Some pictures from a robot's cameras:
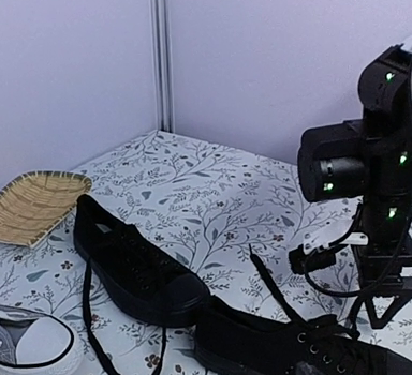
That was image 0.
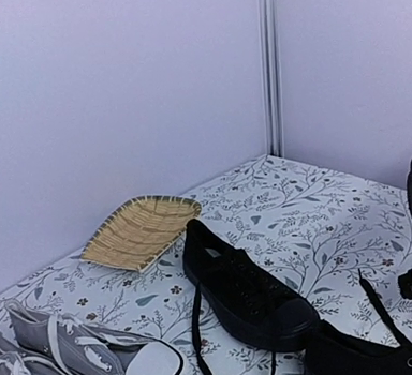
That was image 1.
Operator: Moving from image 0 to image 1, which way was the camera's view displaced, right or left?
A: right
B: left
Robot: B
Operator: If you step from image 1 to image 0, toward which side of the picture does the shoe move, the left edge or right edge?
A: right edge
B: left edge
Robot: B
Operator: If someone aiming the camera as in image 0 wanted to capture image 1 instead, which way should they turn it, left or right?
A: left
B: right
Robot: A
